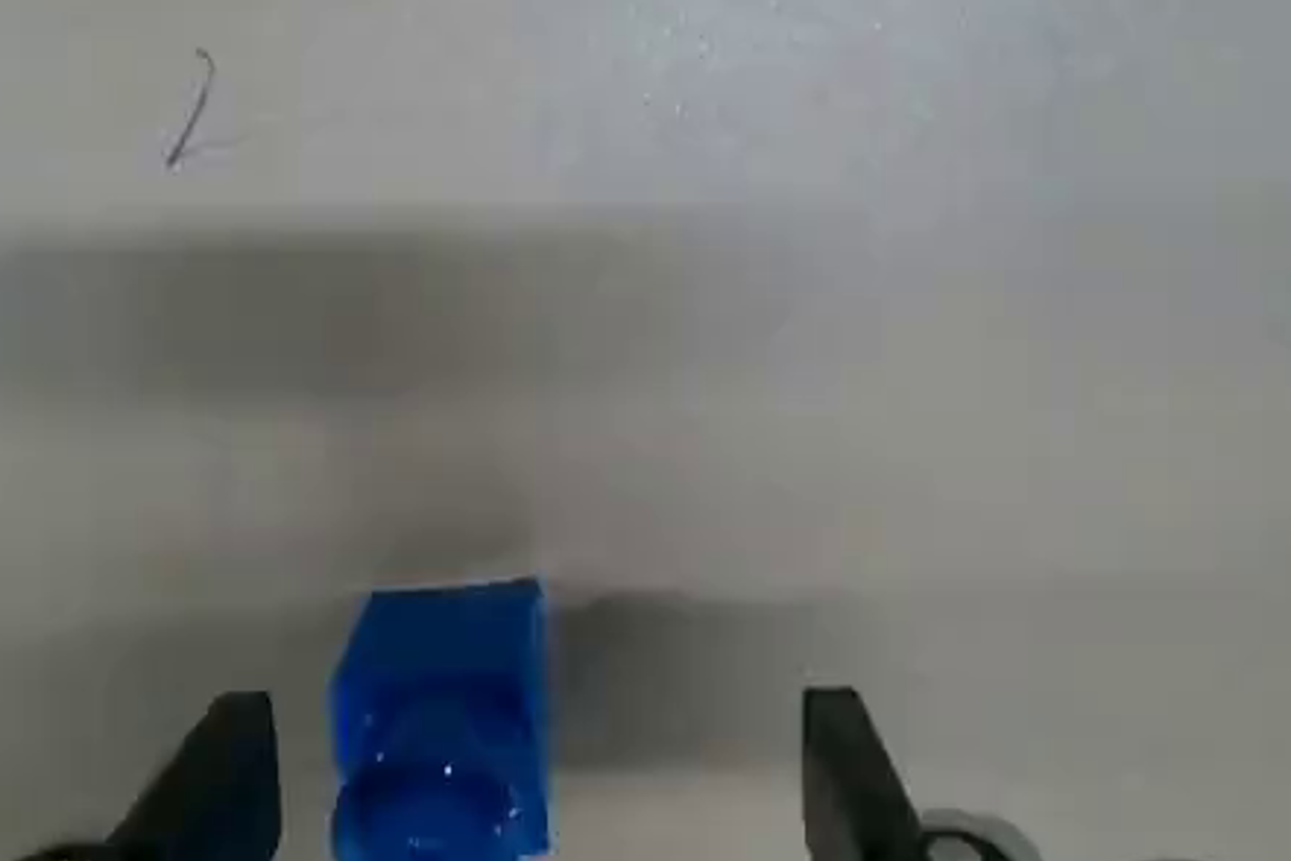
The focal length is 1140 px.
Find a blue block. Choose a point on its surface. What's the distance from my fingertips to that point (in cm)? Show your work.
Where the fingertips would meet: pixel (547, 718), depth ≈ 15.6 cm
Blue block: pixel (437, 742), depth ≈ 15.0 cm
Forward = object depth - fingertip depth = 15.0 - 15.6 = -0.6 cm
Right of the fingertips ≈ -1.4 cm
Down from the fingertips ≈ 0.1 cm
Straight-line distance = √(forward² + right² + down²) = √((-0.6)² + (-1.4)² + 0.1²) = 1.5 cm
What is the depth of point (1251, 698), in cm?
20.9
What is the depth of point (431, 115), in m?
0.191
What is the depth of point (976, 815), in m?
0.211
